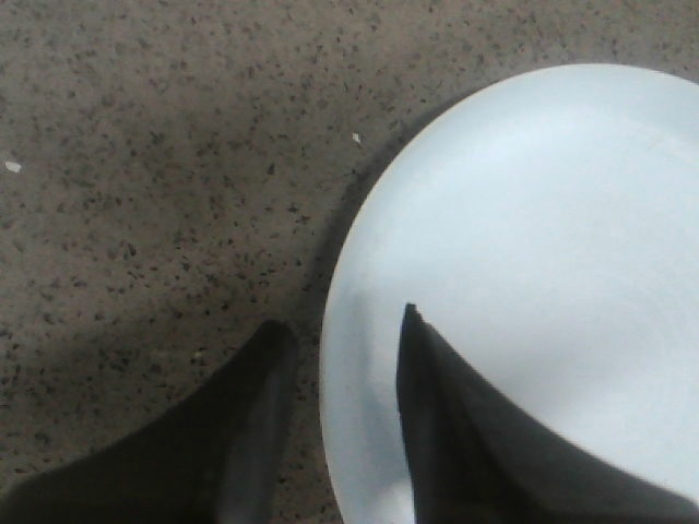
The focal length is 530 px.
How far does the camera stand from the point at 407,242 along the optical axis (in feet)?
0.514

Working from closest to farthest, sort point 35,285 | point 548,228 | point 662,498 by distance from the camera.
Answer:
point 662,498
point 35,285
point 548,228

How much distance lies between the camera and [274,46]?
0.170 metres

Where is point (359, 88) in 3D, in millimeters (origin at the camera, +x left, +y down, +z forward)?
(-3, -48, 172)

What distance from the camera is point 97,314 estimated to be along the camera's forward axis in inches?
5.76

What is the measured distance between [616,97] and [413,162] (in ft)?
0.242

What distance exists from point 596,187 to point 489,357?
68 millimetres

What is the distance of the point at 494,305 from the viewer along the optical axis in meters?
0.164

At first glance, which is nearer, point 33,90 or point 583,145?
point 33,90

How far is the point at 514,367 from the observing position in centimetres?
16.2

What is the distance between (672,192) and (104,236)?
0.180 metres

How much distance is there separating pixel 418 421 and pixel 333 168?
0.273 ft

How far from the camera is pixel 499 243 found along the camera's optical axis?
168 mm

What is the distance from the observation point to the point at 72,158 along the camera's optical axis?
153mm

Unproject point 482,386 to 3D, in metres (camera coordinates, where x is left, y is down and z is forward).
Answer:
(-0.023, 0.026, 0.093)

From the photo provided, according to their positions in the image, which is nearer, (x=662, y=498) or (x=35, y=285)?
(x=662, y=498)

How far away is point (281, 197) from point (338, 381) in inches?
2.24

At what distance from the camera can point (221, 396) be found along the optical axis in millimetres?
89

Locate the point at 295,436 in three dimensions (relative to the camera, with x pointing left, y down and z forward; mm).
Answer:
(15, 55, 150)

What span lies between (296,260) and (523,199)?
0.247 ft

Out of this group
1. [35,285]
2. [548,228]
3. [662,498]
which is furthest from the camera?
[548,228]

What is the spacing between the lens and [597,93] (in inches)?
6.70

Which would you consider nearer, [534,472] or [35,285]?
[534,472]
